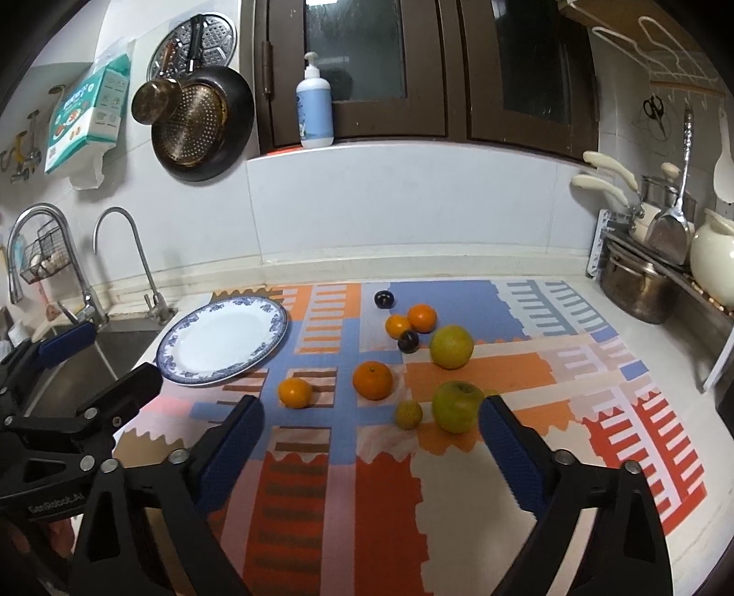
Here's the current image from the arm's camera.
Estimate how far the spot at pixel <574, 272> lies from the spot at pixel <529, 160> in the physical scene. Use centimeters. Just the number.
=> 27.4
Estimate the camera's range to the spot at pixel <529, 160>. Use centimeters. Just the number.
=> 40.7
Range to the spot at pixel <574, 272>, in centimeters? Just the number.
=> 51.4
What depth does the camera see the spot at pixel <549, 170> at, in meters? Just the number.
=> 0.414
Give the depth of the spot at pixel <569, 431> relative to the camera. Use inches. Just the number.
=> 8.7
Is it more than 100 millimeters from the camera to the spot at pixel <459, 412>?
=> yes
